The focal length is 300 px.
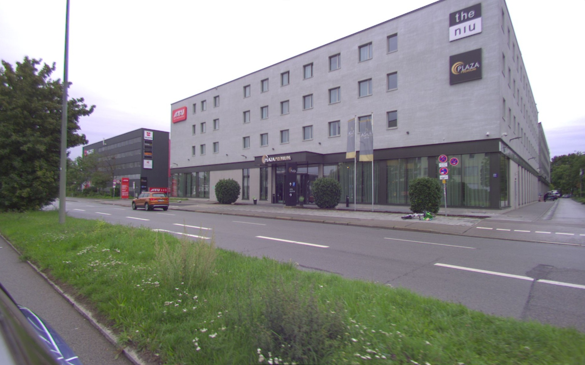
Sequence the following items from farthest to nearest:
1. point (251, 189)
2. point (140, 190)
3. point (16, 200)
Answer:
point (140, 190)
point (251, 189)
point (16, 200)

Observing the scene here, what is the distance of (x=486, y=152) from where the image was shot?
67.1 feet

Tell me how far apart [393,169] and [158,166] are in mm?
45374

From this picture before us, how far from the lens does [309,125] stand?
30679mm

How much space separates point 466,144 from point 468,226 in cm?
978

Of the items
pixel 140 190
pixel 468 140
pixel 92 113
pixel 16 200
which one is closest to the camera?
pixel 16 200

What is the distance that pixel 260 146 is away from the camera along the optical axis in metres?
35.6

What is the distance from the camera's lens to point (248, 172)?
37.2m

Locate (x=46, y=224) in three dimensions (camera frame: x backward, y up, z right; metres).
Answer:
(-11.60, -1.58, -9.22)

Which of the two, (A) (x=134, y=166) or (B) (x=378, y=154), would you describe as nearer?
(B) (x=378, y=154)

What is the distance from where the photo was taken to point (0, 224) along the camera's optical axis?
1088 centimetres

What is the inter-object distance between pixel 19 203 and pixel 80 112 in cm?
582

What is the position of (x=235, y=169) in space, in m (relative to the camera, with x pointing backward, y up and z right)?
(-38.46, 1.41, -6.62)

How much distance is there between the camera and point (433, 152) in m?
22.7

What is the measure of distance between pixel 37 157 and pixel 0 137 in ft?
6.71

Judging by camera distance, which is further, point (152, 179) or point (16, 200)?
point (152, 179)

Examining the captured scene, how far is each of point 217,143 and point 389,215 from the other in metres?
28.8

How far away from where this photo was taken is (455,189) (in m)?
24.6

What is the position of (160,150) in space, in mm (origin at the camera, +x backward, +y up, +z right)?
(-56879, 5651, -23896)

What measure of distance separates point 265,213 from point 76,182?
210 feet

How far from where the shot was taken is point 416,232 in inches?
519

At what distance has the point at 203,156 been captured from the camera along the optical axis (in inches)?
1711

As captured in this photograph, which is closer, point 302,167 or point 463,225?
point 463,225
